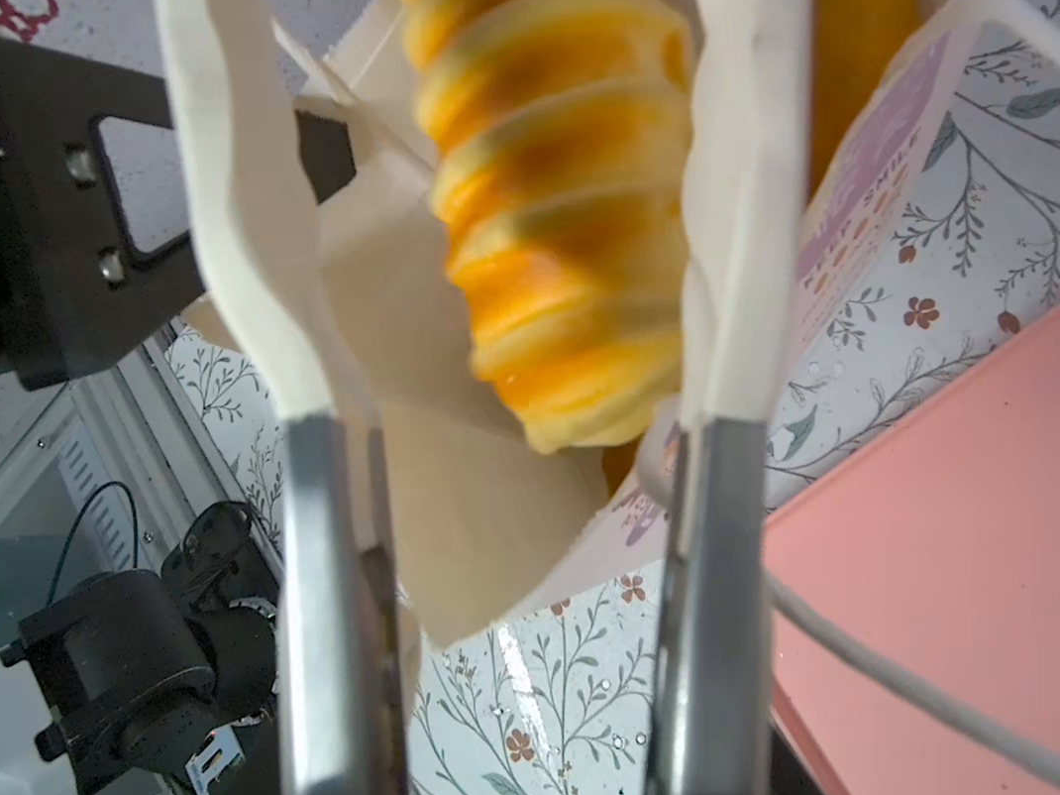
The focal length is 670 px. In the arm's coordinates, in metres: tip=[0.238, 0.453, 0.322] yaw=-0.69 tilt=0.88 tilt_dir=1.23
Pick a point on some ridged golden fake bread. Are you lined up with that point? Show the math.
Ridged golden fake bread: at (545, 140)
Spot straight below the gripper: (515, 686)
Error right in the picture ≈ 0.007 m
Error up in the picture ≈ 0.083 m
Picture right, in the arm's axes = (cos(yaw), sin(yaw)) = (cos(-0.69), sin(-0.69)) = (0.771, -0.637)
Picture up, in the arm's axes = (-sin(yaw), cos(yaw)) = (0.637, 0.771)
Move = error right × picture right + error up × picture up = 0.007 × (0.771, -0.637) + 0.083 × (0.637, 0.771) = (0.058, 0.060) m
New position = tip + move = (0.238, 0.453) + (0.058, 0.060) = (0.296, 0.513) m
Length of the move = √(0.058² + 0.060²) = 0.083 m
Lined up (within 0.02 m)? 0.083 ≥ 0.02, so no
